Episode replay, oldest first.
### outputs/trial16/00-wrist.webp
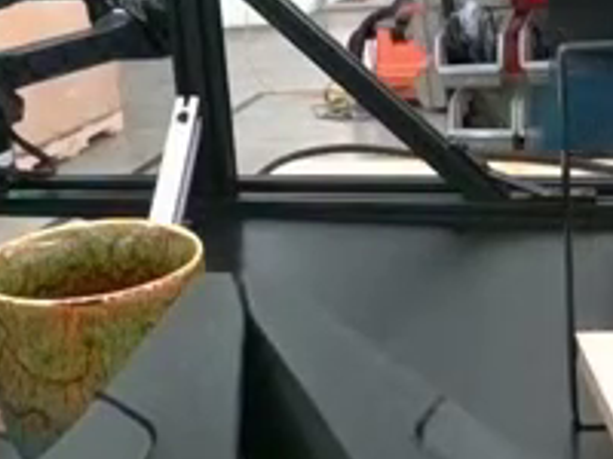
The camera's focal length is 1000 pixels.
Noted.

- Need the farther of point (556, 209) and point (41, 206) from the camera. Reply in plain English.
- Point (41, 206) is more distant.
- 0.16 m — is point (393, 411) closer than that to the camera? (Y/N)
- Y
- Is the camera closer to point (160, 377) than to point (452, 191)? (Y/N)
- Y
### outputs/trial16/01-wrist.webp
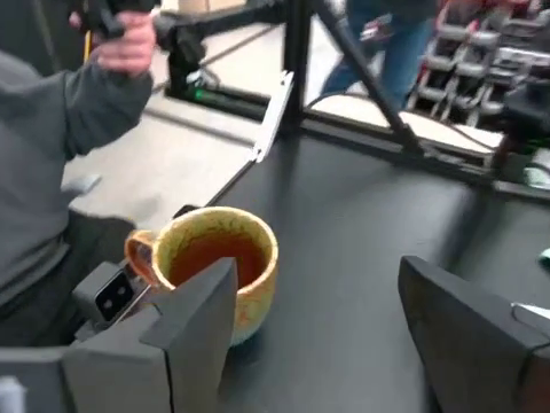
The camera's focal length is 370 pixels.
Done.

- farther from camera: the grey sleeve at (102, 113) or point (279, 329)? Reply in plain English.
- The grey sleeve at (102, 113) lies farther out.
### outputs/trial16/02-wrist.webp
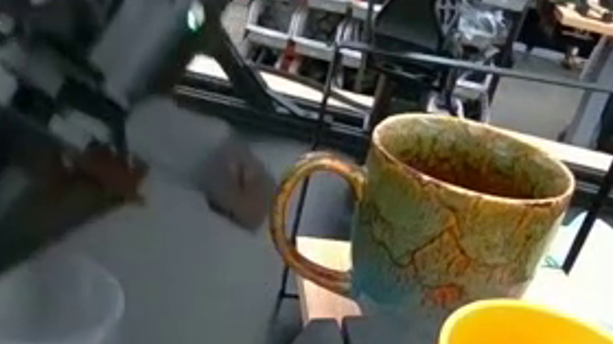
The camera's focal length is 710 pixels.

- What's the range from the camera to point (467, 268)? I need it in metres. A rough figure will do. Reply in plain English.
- It's about 0.33 m away.
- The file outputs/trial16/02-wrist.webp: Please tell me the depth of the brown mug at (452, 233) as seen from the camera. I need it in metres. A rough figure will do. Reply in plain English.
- It's 0.33 m away.
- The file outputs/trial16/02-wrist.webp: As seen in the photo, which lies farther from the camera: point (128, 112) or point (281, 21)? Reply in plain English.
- Point (281, 21).
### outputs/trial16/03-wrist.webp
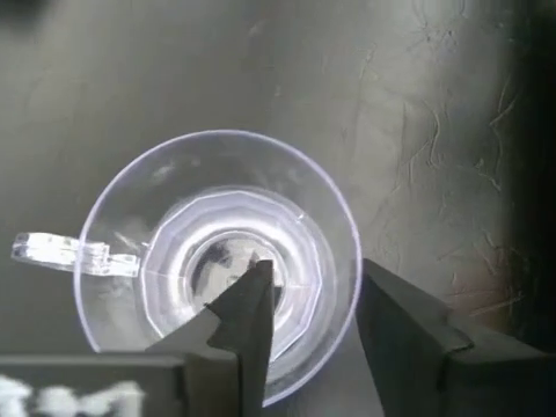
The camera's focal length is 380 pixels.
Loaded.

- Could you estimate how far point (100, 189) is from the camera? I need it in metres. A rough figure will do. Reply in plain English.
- That's 0.19 m.
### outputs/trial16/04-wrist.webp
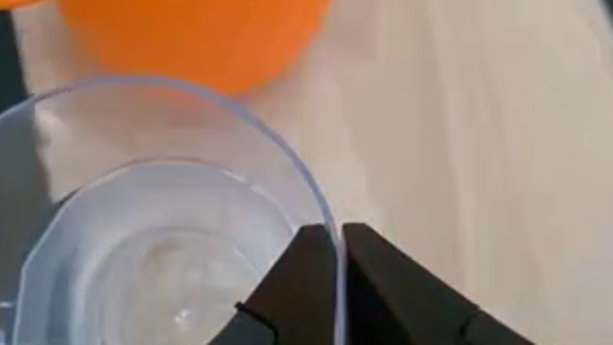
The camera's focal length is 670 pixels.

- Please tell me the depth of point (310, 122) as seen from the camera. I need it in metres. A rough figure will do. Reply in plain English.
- I'd estimate 0.22 m.
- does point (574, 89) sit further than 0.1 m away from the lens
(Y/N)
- Y
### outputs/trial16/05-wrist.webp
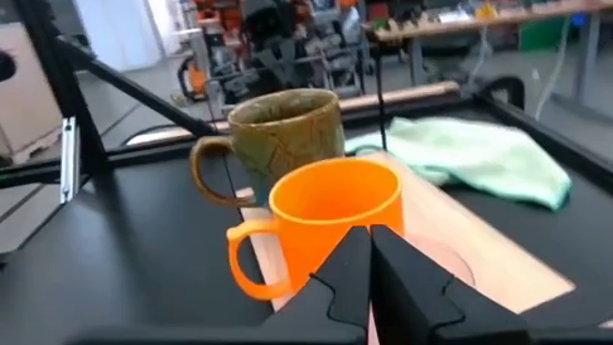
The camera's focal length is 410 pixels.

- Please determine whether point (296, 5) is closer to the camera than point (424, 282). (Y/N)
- N
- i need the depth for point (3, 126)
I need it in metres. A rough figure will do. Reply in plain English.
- I'd say 3.33 m.
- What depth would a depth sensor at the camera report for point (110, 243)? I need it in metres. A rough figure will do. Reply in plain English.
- Point (110, 243) sits about 0.51 m away.
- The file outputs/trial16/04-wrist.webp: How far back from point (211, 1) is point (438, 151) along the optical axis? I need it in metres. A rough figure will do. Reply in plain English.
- The gap is 0.09 m.
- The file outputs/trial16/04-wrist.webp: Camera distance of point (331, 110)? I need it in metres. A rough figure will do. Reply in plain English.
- Point (331, 110) sits about 0.22 m away.
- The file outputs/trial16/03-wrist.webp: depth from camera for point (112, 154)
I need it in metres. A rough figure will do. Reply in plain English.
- That's 0.19 m.
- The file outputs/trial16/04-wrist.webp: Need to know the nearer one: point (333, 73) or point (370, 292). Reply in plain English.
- The nearer one is point (370, 292).
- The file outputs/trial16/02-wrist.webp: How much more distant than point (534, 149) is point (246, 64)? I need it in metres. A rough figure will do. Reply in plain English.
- Just about 0.36 m.
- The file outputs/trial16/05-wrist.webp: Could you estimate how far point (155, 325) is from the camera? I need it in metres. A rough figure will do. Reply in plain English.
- Roughly 0.37 m from the viewpoint.
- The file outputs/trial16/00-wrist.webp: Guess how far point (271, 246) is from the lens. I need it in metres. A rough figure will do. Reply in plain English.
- Approximately 0.77 m.
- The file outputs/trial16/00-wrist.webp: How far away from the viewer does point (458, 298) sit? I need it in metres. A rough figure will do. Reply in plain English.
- Depth: 0.66 m.
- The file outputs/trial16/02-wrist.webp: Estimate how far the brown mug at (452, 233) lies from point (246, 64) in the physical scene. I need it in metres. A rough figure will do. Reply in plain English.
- Estimated: 0.46 m.
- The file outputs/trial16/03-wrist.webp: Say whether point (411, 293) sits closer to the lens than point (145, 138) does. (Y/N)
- Y
